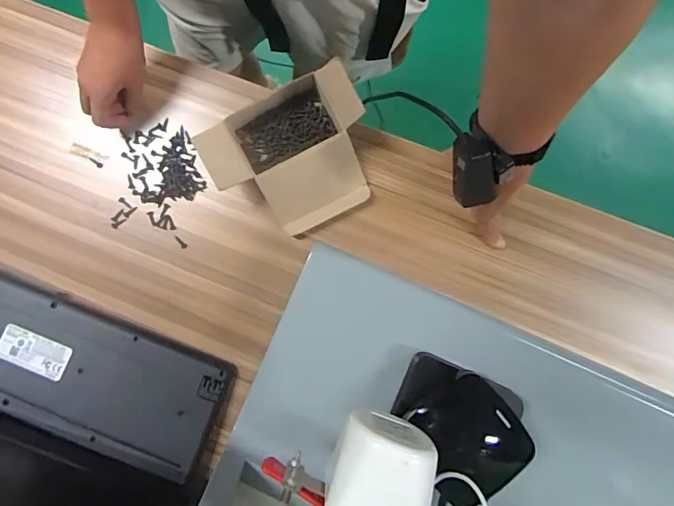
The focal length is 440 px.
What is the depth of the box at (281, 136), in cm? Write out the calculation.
Endpoints: (214, 185), (364, 106)
Actual size ≈ 20.3 cm
Size in pixels = √((364 − 214)² + (185 − 106)²) = 170 px
Distance = focal length × actual size / size in pixels = 440 × 20.3 / 170 = 52.5 cm
